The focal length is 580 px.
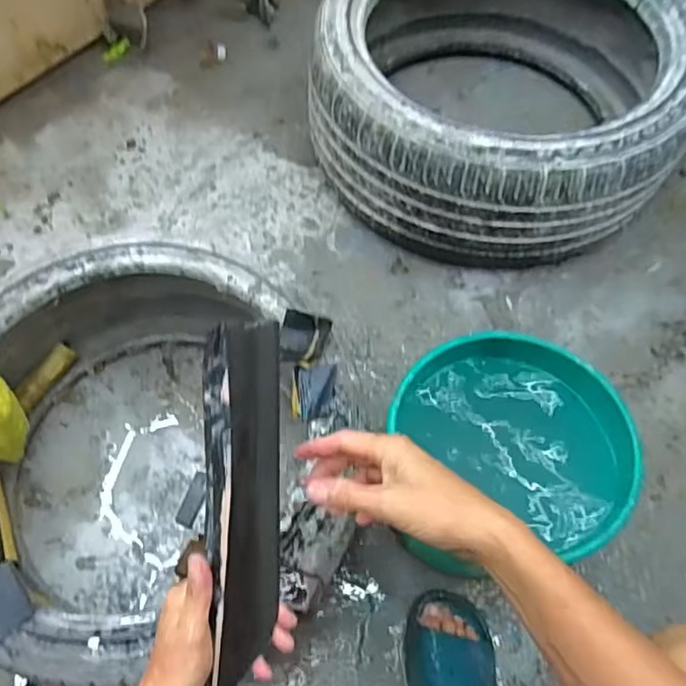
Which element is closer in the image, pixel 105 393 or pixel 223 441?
pixel 223 441

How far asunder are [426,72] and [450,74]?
0.164 feet

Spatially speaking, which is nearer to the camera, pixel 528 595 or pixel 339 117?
pixel 528 595

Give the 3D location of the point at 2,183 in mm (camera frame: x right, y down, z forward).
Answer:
(-677, -313, 1140)

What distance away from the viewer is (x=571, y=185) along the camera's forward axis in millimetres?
929

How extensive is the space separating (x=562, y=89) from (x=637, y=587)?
1.016 m

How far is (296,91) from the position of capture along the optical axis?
1.300 m

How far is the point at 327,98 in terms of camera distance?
101.4 cm

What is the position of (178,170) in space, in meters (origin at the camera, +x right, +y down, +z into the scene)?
(-0.336, -0.344, 1.198)

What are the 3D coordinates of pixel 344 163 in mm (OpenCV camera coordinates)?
(-2, -305, 1049)

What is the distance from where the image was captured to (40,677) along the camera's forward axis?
1.784ft

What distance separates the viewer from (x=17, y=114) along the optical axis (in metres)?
1.251

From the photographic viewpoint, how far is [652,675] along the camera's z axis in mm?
320

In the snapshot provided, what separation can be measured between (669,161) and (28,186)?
3.719 feet

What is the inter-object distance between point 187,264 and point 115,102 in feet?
2.243

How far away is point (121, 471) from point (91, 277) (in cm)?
29.9

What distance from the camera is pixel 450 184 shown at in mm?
942

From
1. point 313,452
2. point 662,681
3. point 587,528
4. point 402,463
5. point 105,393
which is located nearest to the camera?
point 662,681

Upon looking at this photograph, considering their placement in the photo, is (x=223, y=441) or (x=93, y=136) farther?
(x=93, y=136)

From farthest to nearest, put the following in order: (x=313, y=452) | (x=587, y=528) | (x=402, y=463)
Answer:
1. (x=587, y=528)
2. (x=313, y=452)
3. (x=402, y=463)

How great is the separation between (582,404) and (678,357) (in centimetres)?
43.6

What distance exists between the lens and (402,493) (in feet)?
1.262

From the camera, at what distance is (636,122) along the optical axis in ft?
3.154
